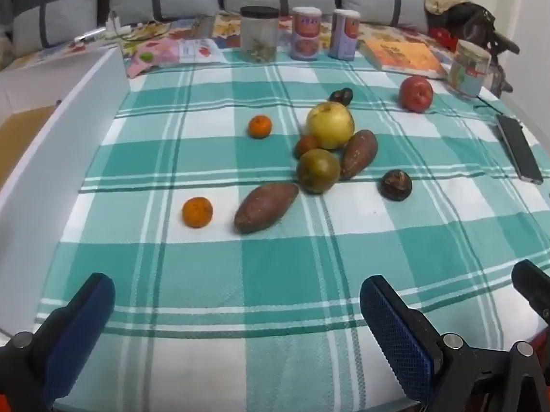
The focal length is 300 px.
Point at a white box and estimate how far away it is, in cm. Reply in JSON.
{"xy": [12, 182], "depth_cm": 21.8}
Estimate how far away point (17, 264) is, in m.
0.212
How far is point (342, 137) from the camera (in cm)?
35.2
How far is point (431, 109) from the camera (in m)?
0.468
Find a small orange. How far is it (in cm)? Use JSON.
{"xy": [197, 211], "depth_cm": 29.5}
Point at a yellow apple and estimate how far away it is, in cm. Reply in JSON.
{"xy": [329, 125], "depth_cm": 34.9}
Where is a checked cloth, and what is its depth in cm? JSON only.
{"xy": [239, 305], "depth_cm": 24.3}
